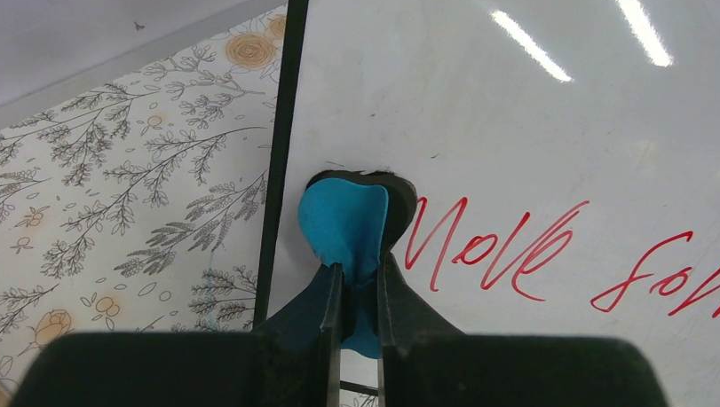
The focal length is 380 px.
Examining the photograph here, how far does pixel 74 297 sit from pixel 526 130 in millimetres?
243

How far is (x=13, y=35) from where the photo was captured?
0.237 meters

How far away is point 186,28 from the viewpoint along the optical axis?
0.309 m

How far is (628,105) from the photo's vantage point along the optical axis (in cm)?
12.1

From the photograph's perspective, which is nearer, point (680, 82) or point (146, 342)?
point (146, 342)

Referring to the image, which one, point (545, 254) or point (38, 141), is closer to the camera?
point (545, 254)

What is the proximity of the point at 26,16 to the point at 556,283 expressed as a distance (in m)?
0.327

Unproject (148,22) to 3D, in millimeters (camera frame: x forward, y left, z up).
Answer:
(293, 161, 138)

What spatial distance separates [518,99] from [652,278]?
0.099 metres

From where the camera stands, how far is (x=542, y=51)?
0.114 meters

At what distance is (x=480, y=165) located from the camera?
0.132 meters

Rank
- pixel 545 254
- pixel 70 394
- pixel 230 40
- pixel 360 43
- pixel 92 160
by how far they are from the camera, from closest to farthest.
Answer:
pixel 70 394, pixel 360 43, pixel 545 254, pixel 92 160, pixel 230 40

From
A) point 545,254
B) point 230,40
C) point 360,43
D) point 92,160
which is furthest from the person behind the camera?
point 230,40

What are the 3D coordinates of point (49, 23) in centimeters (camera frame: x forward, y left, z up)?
(24.5, 19.6, 11.4)

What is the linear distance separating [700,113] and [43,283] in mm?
311

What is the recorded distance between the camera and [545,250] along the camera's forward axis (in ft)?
0.488

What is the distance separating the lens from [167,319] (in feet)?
0.704

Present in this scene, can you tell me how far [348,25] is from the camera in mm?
105

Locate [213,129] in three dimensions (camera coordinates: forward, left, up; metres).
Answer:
(0.272, 0.103, 0.053)

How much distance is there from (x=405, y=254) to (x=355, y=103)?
6.4 centimetres

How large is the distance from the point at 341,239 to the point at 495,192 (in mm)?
59

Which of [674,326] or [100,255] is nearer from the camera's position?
[674,326]

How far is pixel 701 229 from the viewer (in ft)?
0.460
